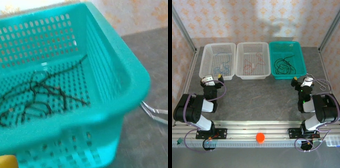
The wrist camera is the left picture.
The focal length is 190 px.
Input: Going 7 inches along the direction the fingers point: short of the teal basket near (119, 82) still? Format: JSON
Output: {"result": false}
